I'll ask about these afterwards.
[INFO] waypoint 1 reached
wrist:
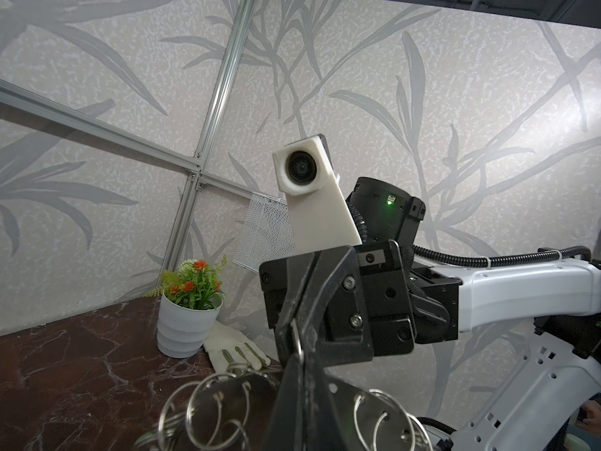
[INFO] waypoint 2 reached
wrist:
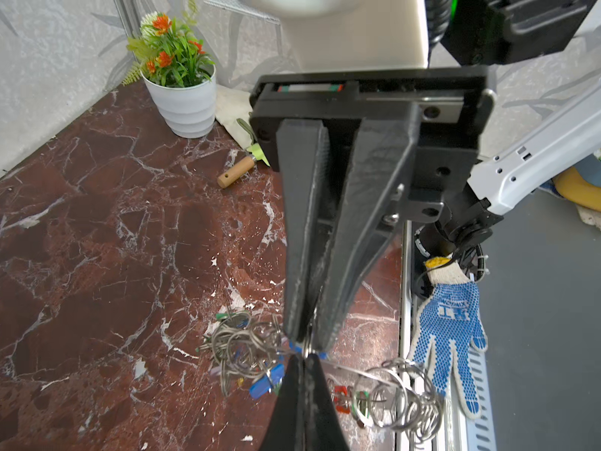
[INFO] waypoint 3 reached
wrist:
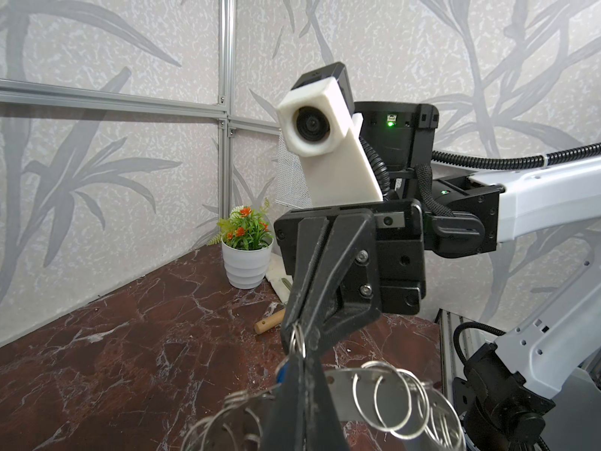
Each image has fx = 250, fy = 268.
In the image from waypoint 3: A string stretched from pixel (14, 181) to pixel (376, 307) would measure 61 centimeters.
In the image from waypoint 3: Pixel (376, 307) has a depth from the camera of 16 centimeters.
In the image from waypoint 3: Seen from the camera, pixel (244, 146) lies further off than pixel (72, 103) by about 36 centimeters.
